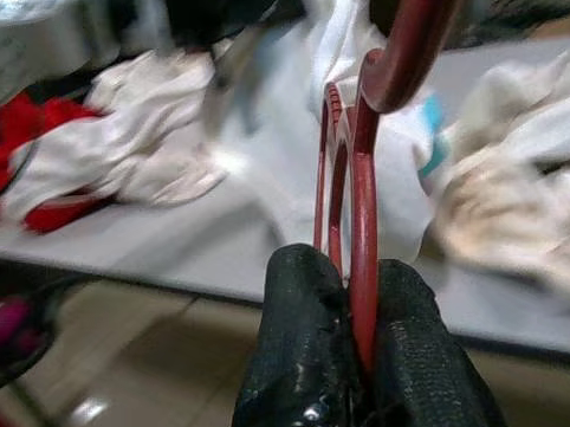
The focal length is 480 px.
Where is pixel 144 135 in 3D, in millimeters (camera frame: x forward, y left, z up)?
(605, 173, 96)

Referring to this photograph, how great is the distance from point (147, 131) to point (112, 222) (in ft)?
0.408

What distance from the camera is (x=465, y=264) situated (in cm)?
30.9

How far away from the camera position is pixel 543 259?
0.262m

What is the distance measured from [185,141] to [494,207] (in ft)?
1.366

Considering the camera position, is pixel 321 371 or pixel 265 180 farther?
pixel 265 180

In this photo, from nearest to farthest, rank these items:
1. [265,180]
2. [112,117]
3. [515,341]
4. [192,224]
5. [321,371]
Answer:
[321,371] → [515,341] → [265,180] → [192,224] → [112,117]

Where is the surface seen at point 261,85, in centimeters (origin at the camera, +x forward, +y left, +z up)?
(31.1, 1.5, 8.1)

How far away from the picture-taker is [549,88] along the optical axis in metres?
0.383

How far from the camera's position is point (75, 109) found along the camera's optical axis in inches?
27.86

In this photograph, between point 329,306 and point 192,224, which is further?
point 192,224

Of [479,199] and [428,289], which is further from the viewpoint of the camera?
[479,199]

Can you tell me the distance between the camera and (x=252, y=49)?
0.308 m

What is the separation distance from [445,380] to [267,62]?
0.910ft

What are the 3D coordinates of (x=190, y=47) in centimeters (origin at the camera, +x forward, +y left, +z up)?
(30.8, 5.9, 10.4)

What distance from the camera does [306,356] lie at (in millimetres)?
59

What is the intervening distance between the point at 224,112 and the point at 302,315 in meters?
0.273

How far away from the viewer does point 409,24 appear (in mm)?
55

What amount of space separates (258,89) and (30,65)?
12.9cm

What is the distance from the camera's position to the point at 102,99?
2.277ft

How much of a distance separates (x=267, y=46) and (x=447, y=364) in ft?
0.910

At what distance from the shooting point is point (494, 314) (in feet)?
0.860

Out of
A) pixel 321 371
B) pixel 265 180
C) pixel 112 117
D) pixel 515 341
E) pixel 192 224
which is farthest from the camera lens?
pixel 112 117
